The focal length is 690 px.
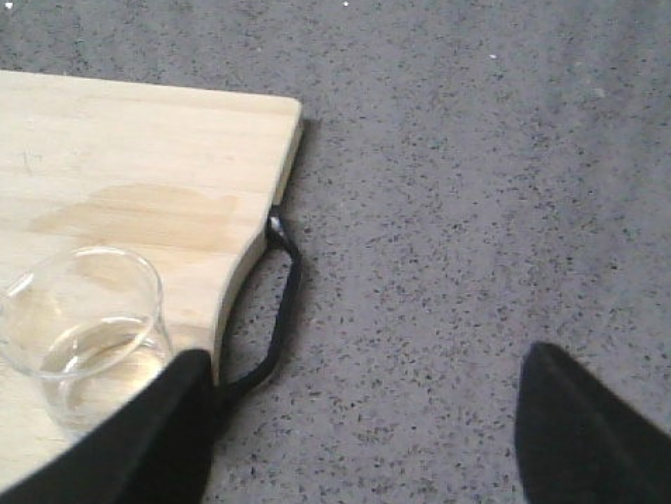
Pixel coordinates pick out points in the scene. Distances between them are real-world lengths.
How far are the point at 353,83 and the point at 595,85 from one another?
5.96 inches

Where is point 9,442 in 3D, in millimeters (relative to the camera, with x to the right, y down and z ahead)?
(-114, 66, 255)

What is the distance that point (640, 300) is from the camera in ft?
1.014

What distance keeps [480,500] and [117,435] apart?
0.640 feet

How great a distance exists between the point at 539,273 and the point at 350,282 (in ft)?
0.291

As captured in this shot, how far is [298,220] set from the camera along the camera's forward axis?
0.347 metres

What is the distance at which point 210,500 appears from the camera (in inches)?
10.15

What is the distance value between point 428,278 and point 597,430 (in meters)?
0.235

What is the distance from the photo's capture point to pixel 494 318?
30.5 cm

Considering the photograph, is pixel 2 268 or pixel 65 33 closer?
pixel 2 268

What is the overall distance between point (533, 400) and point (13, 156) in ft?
1.058

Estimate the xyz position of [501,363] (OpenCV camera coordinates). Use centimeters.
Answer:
(7.0, 4.7, 28.9)

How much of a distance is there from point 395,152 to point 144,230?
0.141m

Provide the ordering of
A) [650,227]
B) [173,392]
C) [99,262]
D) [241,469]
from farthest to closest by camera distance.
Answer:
[650,227] → [241,469] → [99,262] → [173,392]

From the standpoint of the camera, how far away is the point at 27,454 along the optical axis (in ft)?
0.827

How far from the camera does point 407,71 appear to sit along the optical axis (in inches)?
16.98

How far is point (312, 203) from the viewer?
0.355 meters

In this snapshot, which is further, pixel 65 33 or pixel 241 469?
pixel 65 33

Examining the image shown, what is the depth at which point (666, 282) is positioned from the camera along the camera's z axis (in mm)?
315

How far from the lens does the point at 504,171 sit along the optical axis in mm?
368

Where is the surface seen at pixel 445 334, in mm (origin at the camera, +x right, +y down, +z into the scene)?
(48, 36, 300)

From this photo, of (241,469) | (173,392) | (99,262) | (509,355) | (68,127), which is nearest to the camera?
(173,392)

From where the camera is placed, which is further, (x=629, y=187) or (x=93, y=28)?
(x=93, y=28)
